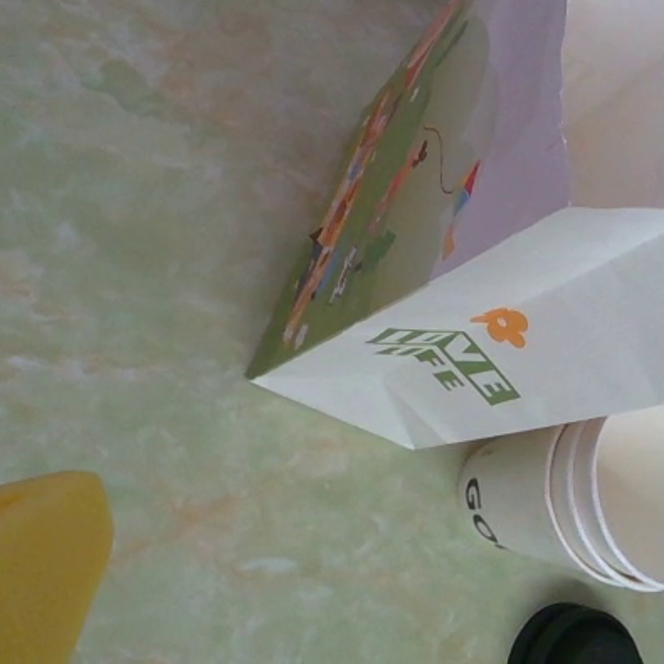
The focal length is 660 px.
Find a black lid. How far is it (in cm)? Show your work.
Pixel: (563, 634)
Edge pixels: (520, 633), (627, 633)
Span in the image = 627 - 520 = 107 px
Real span ~ 6.4 cm
Distance from the camera = focal length * real span / span in the image = 660 * 6.4 / 107 = 39.5 cm
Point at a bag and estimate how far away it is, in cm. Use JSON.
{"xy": [530, 259], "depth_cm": 19.4}
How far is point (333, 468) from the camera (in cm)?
37.2
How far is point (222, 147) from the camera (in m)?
0.406
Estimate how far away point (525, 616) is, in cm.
39.6
